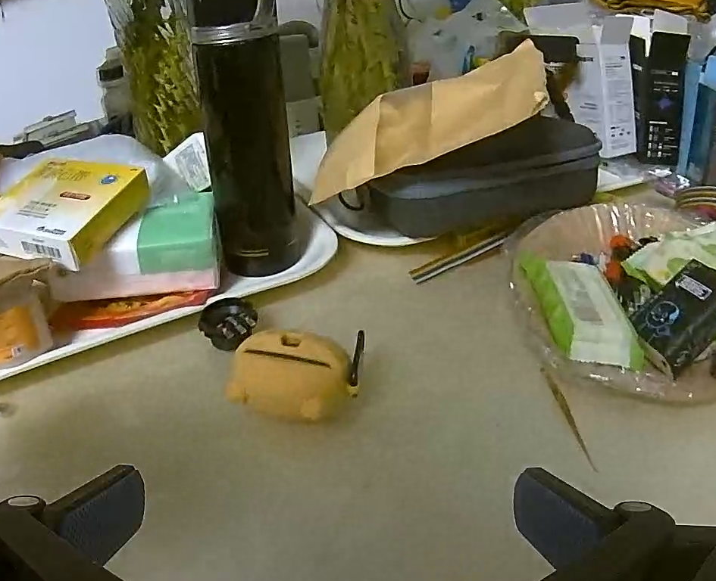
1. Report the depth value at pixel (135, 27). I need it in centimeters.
The depth is 43.4 cm.
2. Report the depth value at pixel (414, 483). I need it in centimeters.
The depth is 27.8 cm.
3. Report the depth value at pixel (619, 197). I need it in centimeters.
The depth is 53.7 cm.
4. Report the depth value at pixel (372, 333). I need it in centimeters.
The depth is 38.4 cm.
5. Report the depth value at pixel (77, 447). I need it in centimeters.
The depth is 30.5 cm.
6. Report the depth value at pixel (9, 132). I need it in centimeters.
The depth is 86.4 cm.
